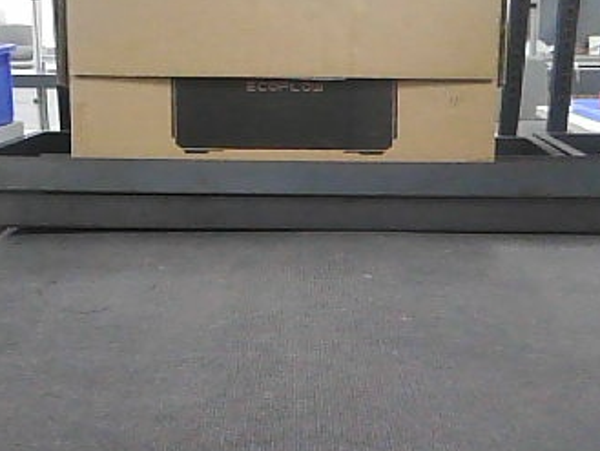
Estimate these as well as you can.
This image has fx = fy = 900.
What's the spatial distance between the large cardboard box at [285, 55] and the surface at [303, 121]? 7.0 cm
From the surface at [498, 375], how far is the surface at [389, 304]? 15.2 cm
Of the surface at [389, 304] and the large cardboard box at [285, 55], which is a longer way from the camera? The large cardboard box at [285, 55]
